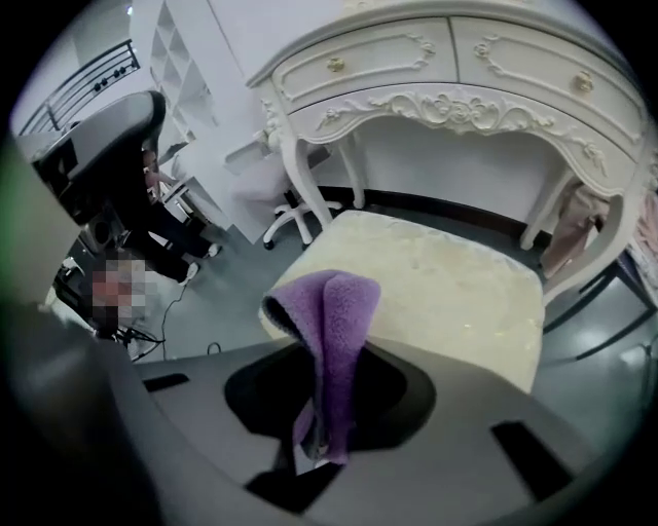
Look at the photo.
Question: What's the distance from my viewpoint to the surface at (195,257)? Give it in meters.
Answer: The camera is 1.318 meters from the surface at (195,257).

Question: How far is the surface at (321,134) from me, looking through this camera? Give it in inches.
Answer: 12.5 inches or so.

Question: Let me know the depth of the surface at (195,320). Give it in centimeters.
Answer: Estimated at 87.0 centimeters.

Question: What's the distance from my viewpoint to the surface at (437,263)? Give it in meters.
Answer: Looks like 0.165 meters.

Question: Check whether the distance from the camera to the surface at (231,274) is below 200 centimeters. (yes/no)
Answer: Yes

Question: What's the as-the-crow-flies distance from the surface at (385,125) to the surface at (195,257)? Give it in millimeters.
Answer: Around 1925 millimeters.

